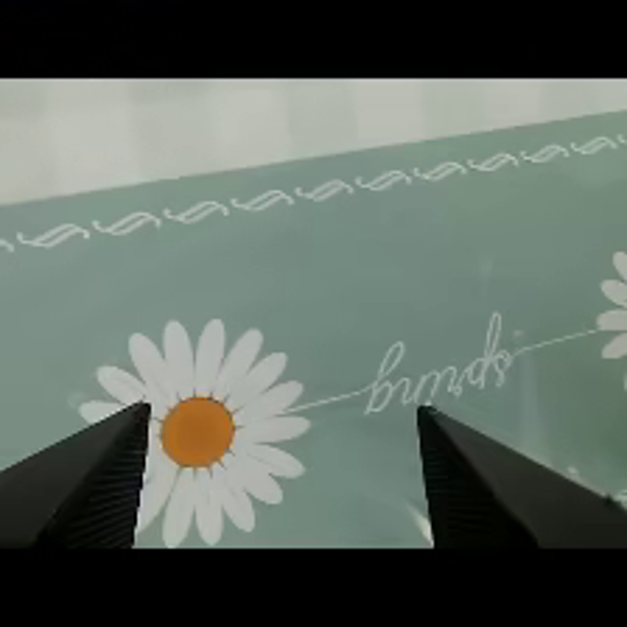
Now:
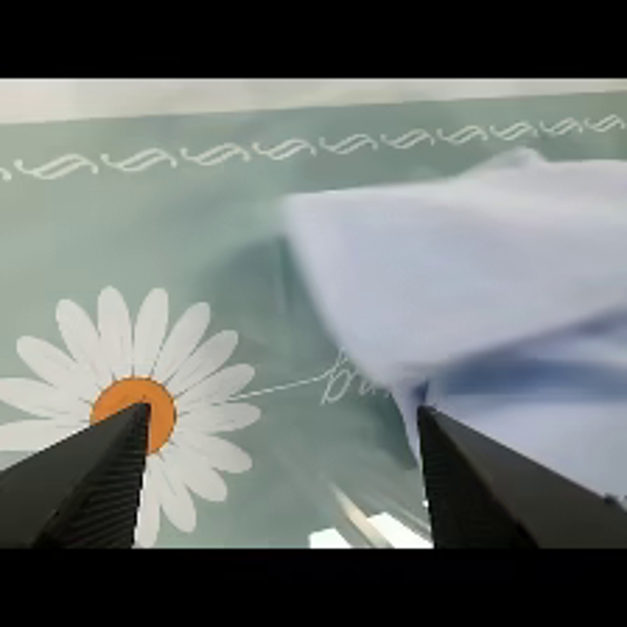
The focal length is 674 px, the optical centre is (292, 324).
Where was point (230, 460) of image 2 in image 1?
[284, 467]
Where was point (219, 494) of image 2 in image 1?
[275, 497]
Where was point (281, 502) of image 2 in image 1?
[331, 504]
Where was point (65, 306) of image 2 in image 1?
[137, 339]
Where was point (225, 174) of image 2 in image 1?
[270, 217]
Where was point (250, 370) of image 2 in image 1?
[299, 387]
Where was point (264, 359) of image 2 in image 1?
[311, 378]
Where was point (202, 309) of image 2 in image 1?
[254, 335]
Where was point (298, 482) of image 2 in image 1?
[346, 487]
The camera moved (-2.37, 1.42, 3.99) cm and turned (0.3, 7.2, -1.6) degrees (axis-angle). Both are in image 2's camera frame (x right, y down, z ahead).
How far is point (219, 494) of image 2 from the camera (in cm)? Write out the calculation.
In image 1: (275, 497)
Lens distortion: small
Without the rotation = (275, 497) rotated by (-0.3, -7.2, 1.6) degrees = (184, 501)
Shift in x = 184 - 219 = -35 px
Pixels from centre = 184 - 292 = -108 px
Depth = (focal length * move right - pixels from centre * move ahead) / shift = (674 * (-2.37) - (-108) * 3.99) / (-35) = (-1597.38 - (-430.92)) / (-35) = -1166.46 / (-35) = 33.3 cm
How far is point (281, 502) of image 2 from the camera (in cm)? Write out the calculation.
In image 1: (331, 504)
Lens distortion: small
Without the rotation = (331, 504) rotated by (-0.3, -7.2, 1.6) degrees = (241, 508)
Shift in x = 241 - 281 = -40 px
Pixels from centre = 241 - 292 = -51 px
Depth = (focal length * move right - pixels from centre * move ahead) / shift = (674 * (-2.37) - (-51) * 3.99) / (-40) = (-1597.38 - (-203.49)) / (-40) = -1393.89 / (-40) = 34.8 cm
